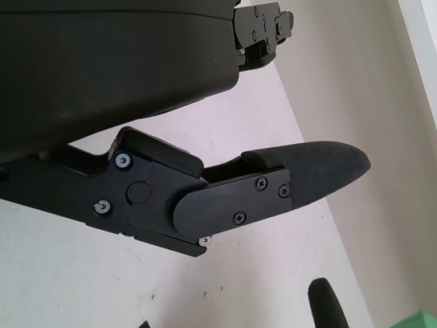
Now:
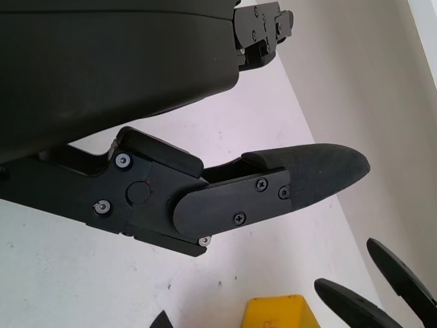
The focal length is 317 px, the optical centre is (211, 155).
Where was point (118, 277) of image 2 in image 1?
[101, 287]
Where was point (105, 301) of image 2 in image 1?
[87, 311]
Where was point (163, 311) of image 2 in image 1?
[145, 322]
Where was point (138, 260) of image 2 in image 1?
[123, 270]
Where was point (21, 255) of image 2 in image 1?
[3, 264]
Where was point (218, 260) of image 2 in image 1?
[205, 270]
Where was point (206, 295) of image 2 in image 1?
[190, 305]
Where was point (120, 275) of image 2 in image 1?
[103, 285]
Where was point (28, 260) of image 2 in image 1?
[10, 270]
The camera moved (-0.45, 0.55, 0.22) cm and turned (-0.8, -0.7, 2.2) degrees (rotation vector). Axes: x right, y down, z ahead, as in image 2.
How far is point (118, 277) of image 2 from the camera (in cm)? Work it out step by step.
Same point in image 1: (101, 287)
Lens distortion: small
Corrected for the turn = (101, 287) rotated by (0.8, 0.7, -2.2) degrees = (111, 285)
Disparity in y = 285 - 277 = 8 px, too small to triangulate
Depth by eye: about 16.8 cm
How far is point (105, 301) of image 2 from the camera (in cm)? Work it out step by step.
Same point in image 1: (87, 311)
Lens distortion: small
Corrected for the turn = (87, 311) rotated by (0.8, 0.7, -2.2) degrees = (98, 309)
Disparity in y = 309 - 301 = 8 px, too small to triangulate
Depth by eye: about 15.7 cm
